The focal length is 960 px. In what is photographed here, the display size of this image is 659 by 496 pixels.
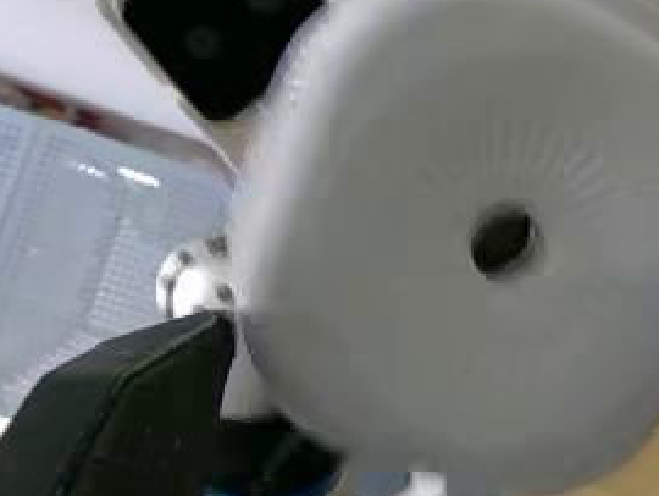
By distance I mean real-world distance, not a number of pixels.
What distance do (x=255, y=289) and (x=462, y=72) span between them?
3.2cm

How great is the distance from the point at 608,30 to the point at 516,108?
1.2 centimetres

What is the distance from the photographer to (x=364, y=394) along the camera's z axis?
10.3 cm

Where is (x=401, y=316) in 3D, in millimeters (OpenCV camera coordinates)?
(8, 7, 102)

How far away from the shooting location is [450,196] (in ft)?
0.321

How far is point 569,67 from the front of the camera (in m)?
0.091

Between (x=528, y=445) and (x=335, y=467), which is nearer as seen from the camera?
(x=528, y=445)

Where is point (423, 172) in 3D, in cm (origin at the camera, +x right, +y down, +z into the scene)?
(1.0, -0.8, 9.7)

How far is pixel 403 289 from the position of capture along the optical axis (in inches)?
3.98

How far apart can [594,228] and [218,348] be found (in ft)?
0.136

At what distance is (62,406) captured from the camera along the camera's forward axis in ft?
0.256

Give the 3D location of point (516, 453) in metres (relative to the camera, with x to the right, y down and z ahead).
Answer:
(0.020, 0.022, 0.101)

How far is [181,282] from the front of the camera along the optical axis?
13.10 inches

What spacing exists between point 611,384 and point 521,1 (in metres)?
0.042

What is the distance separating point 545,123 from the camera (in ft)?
0.307

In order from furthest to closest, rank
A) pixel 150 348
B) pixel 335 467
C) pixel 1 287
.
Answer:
1. pixel 1 287
2. pixel 335 467
3. pixel 150 348

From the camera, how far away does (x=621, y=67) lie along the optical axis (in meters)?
0.090

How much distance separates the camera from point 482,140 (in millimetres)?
95

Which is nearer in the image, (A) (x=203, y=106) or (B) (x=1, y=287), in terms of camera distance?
(A) (x=203, y=106)

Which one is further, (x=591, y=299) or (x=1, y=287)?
(x=1, y=287)

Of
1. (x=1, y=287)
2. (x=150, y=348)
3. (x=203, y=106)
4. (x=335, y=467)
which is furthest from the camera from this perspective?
(x=1, y=287)

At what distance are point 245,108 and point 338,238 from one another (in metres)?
0.142
